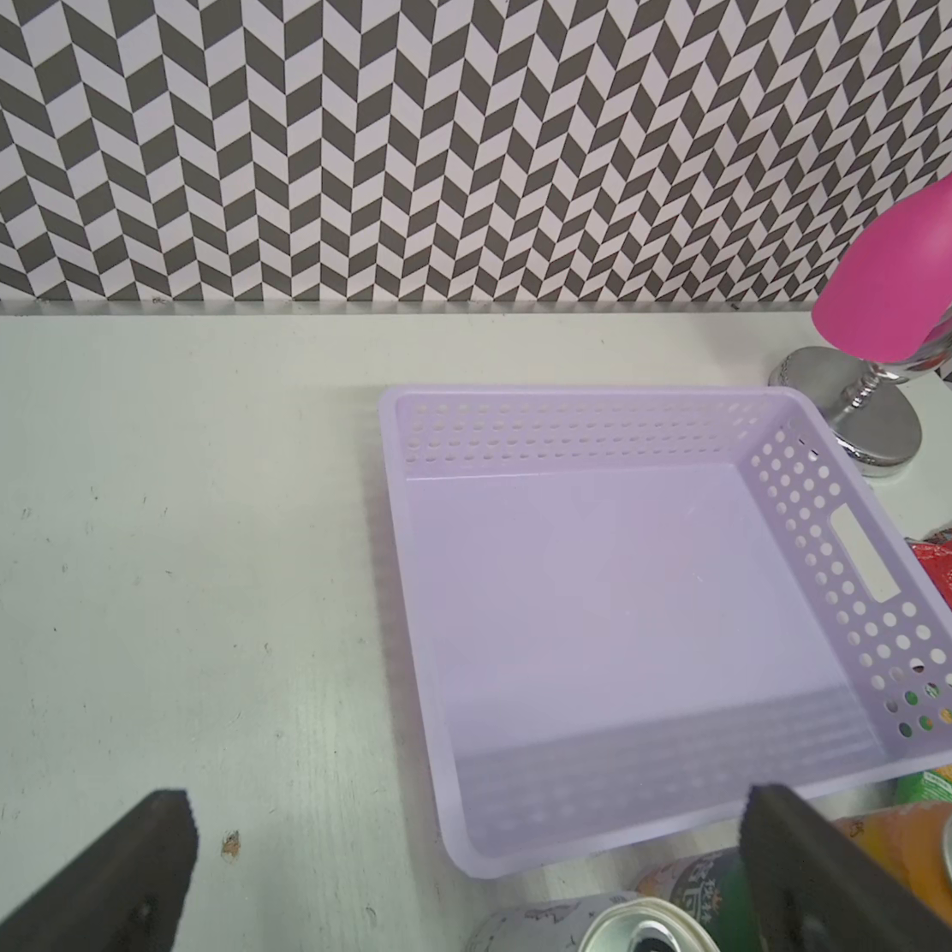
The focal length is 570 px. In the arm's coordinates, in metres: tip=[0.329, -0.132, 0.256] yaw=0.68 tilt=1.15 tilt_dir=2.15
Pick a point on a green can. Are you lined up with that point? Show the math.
Green can: at (702, 885)
Spot straight below the gripper: (338, 911)
Gap right in the picture ≈ 0.150 m
Gap up in the picture ≈ 0.006 m
Picture right, in the arm's axes = (cos(yaw), sin(yaw)) = (cos(0.68), sin(0.68)) = (0.778, 0.629)
Picture up, in the arm's axes = (-sin(yaw), cos(yaw)) = (-0.629, 0.778)
Move = gap right · picture right + gap up · picture up = 0.150 · (0.778, 0.629) + 0.006 · (-0.629, 0.778) = (0.113, 0.099) m
Target = tip + move = (0.329, -0.132) + (0.113, 0.099) = (0.442, -0.033) m
Distance to move = √(0.113² + 0.099²) = 0.150 m
Lined up (within 0.02 m)? 0.150 ≥ 0.02, so no
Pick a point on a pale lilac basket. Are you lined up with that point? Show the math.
Pale lilac basket: at (685, 628)
Spot straight below the gripper: (338, 911)
Gap right in the picture ≈ 0.229 m
Gap up in the picture ≈ 0.157 m
Picture right, in the arm's axes = (cos(yaw), sin(yaw)) = (cos(0.68), sin(0.68)) = (0.778, 0.629)
Picture up, in the arm's axes = (-sin(yaw), cos(yaw)) = (-0.629, 0.778)
Move = gap right · picture right + gap up · picture up = 0.229 · (0.778, 0.629) + 0.157 · (-0.629, 0.778) = (0.079, 0.266) m
Target = tip + move = (0.329, -0.132) + (0.079, 0.266) = (0.408, 0.134) m
Distance to move = √(0.079² + 0.266²) = 0.277 m
Lined up (within 0.02 m)? 0.277 ≥ 0.02, so no
